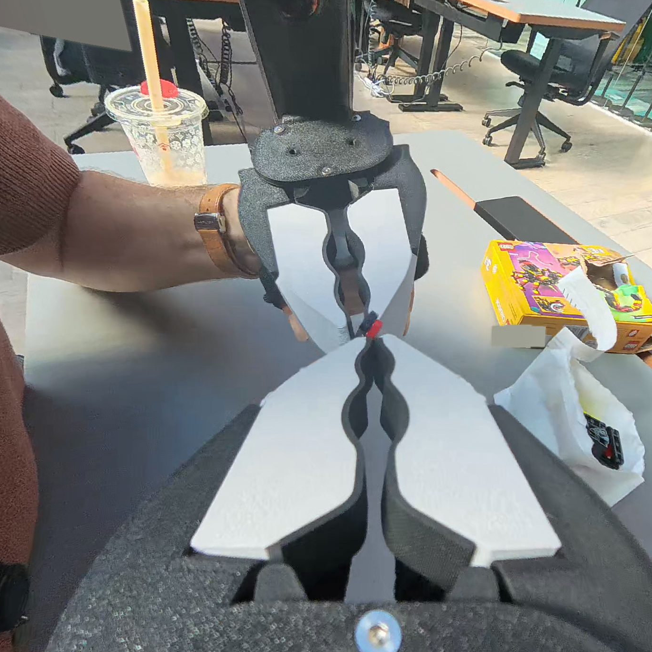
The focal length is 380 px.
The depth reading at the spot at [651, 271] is 19.9 inches.
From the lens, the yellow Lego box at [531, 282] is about 15.8 inches away.
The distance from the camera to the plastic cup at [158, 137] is 18.2 inches.
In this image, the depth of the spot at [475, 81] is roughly 154.2 inches.
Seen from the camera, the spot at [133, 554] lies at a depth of 2.5 inches.
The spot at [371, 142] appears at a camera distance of 8.0 inches.
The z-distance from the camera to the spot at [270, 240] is 7.3 inches.
